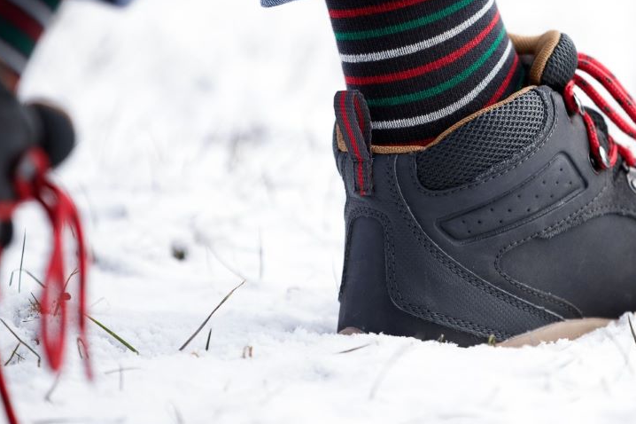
Estimate depth: the boot pull loop. (in cm) Roughly is fine.
I'd estimate 73 cm.
Looking at this photo, what's the depth of the striped sock located at (425, 54) in cm? Roughly is fine.
Its depth is about 74 cm.
how far away is the spot at (433, 243) from the camera in this shot
(in cm) Roughly is fine.
About 73 cm.
what depth is the spot at (399, 101) at
(in cm) Roughly is fine.
Roughly 74 cm from the viewpoint.
how far away is the spot at (412, 138) from the spot at (399, 101)
(in cm) Roughly is fine.
That's roughly 2 cm.
